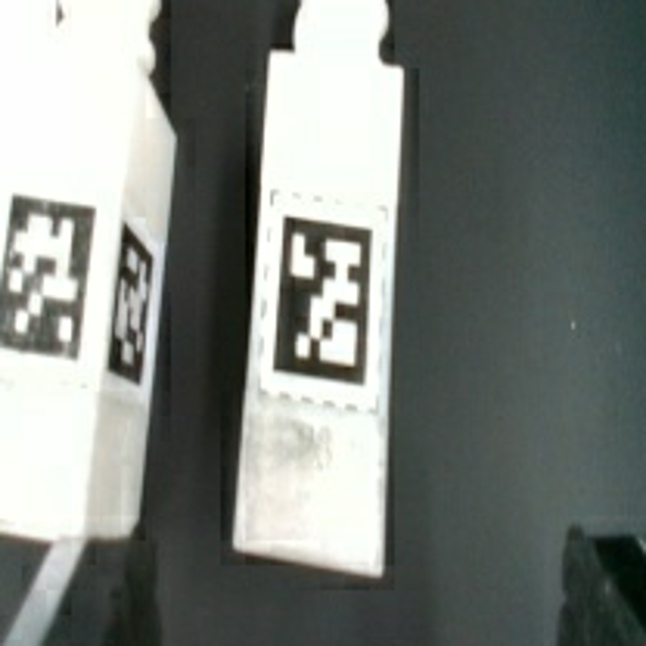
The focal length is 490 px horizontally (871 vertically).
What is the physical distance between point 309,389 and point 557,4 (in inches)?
4.07

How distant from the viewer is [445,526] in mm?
131

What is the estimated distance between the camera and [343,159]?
0.361 feet

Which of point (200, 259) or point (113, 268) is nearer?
point (113, 268)

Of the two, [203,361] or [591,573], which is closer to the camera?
[591,573]

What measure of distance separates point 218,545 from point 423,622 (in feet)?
0.180

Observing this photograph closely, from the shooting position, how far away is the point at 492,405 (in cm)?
13.4

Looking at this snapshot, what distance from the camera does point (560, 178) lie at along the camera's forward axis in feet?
0.461

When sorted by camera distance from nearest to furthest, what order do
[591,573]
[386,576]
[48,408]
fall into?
[591,573] < [48,408] < [386,576]

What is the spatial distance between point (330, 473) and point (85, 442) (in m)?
0.052

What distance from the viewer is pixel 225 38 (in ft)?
0.479

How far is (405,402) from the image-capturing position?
0.441ft

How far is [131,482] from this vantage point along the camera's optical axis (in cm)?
12.7

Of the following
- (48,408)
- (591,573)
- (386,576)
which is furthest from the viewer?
(386,576)

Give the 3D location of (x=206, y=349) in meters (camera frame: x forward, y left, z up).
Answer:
(0.137, 0.032, -0.004)

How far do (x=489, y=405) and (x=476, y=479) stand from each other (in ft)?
0.039

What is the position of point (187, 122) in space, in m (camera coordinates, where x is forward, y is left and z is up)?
(0.143, 0.039, 0.033)

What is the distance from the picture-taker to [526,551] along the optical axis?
0.130 metres

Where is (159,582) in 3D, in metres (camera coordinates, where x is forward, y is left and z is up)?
(0.130, 0.043, -0.038)

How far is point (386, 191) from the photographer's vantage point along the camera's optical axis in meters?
0.110

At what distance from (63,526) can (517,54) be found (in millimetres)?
137

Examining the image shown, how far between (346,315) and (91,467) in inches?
2.27
